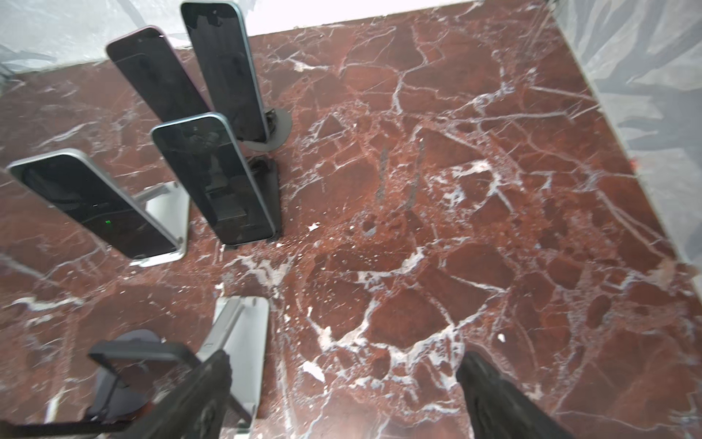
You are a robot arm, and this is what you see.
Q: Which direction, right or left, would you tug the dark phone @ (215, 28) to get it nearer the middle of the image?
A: Right
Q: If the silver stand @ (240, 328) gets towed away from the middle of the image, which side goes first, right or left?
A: Left
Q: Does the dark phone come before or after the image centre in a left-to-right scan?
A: Before
